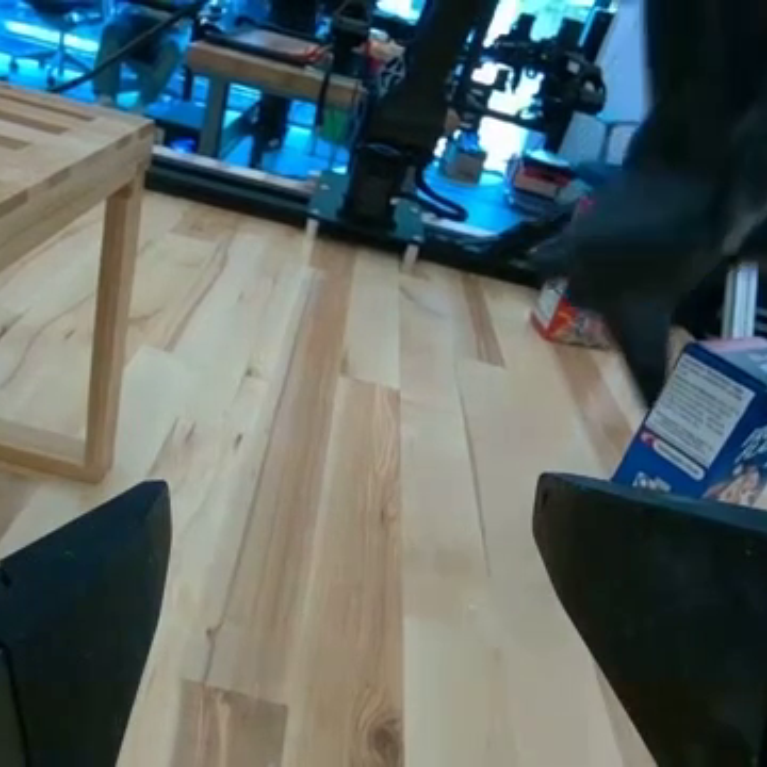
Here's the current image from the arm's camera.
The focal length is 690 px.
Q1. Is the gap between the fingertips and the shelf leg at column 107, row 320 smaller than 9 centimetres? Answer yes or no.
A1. No

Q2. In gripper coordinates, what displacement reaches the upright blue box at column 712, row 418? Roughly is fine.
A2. It's 0.19 metres to the right, 0.07 metres down and 0.20 metres forward in the gripper's frame.

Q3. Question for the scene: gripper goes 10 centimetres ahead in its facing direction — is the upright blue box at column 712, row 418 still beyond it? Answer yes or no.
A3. Yes

